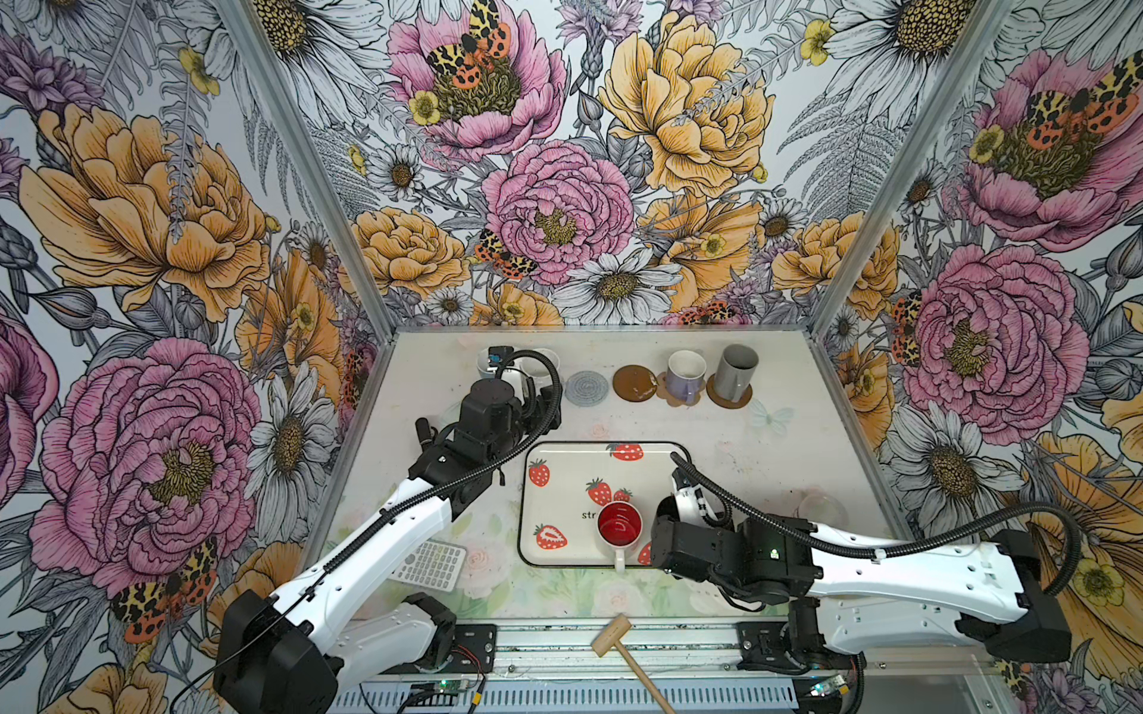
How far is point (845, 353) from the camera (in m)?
1.174
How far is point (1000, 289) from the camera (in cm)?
73.7
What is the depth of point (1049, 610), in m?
0.401
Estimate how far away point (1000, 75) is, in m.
0.740
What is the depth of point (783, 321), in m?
1.290
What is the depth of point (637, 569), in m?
0.832
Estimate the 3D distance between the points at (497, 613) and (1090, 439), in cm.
91.4
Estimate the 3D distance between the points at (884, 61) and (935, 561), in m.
0.854
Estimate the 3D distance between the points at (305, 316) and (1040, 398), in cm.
128.3
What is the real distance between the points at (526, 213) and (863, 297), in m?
0.834
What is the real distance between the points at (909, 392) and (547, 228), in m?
0.860
